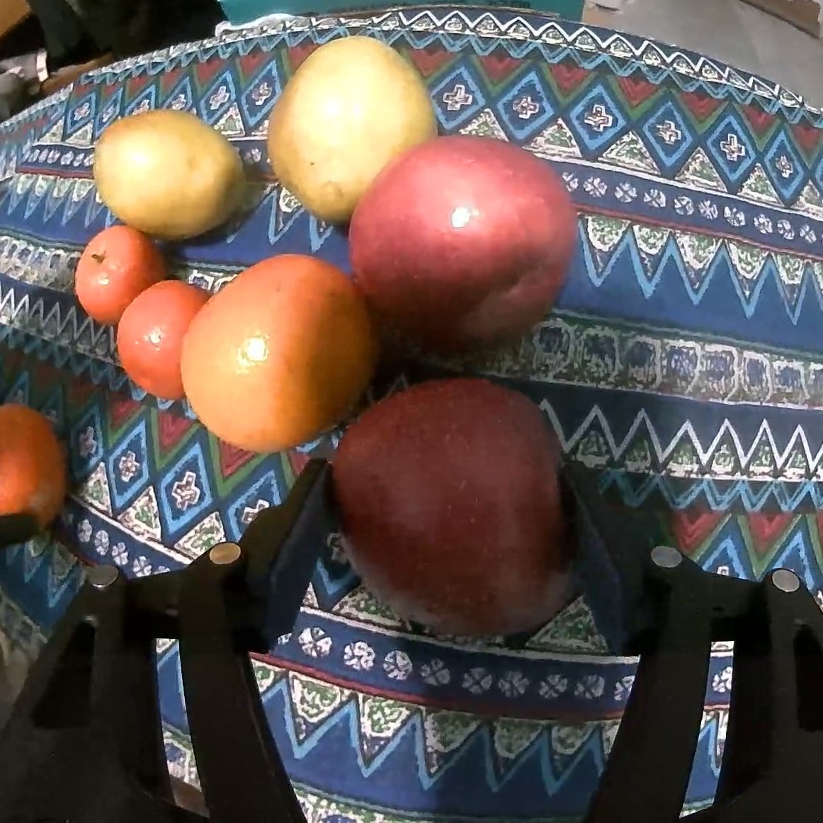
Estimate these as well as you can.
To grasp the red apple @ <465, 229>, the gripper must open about 0.06 metres.
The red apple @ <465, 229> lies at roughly 0.11 metres from the camera.
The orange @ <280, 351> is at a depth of 0.11 metres.
